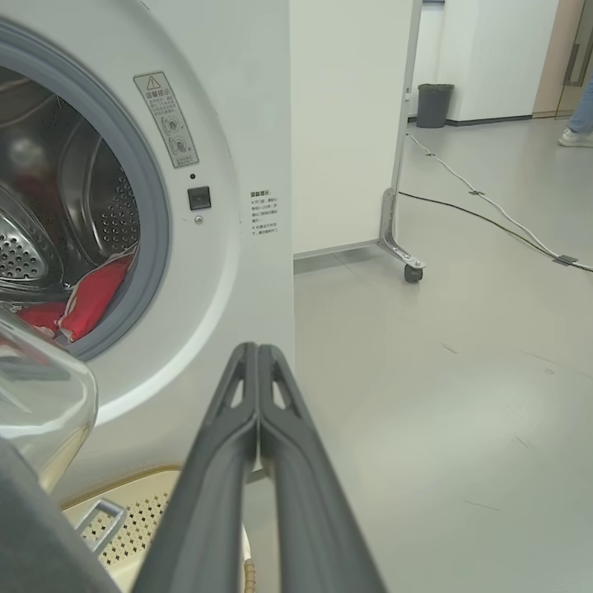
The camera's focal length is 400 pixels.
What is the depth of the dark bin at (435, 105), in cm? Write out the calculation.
Physical size: about 29.5 cm
Opposite edges: (434, 128), (436, 84)
Size in pixels = sqrt((436 - 434)^2 + (128 - 84)^2) = 44 px
Distance from the camera = focal length * physical size / size in pixels = 400 * 29.5 / 44 = 268.2 cm
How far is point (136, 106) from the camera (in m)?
0.326
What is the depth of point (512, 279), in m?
1.139
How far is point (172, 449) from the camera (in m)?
0.522
